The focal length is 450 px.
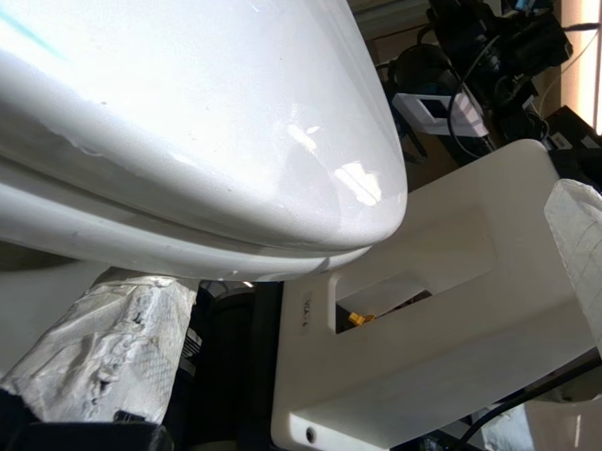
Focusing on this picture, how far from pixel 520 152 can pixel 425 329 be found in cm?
14.1

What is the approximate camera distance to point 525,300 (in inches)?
9.82

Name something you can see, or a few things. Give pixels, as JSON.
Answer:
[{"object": "lid", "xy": [172, 144]}]

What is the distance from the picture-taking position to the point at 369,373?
0.973 ft

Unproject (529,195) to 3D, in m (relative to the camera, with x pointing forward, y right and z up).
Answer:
(0.280, 0.149, 0.019)

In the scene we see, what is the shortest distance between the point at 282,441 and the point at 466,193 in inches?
8.63

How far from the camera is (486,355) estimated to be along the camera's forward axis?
265 millimetres

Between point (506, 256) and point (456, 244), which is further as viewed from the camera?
point (456, 244)

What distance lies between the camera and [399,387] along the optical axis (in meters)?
0.291

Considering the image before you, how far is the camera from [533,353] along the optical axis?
261mm

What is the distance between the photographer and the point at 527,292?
25.1 centimetres

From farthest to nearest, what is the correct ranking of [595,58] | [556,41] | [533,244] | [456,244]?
[595,58]
[556,41]
[456,244]
[533,244]

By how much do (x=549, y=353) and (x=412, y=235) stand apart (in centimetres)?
13.1

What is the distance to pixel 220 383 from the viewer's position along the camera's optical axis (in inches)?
16.31

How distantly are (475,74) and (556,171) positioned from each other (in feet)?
0.931

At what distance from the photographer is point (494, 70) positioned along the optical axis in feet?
1.697

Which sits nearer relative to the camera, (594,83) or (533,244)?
(533,244)

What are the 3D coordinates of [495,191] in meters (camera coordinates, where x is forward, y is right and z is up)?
(0.299, 0.135, 0.023)
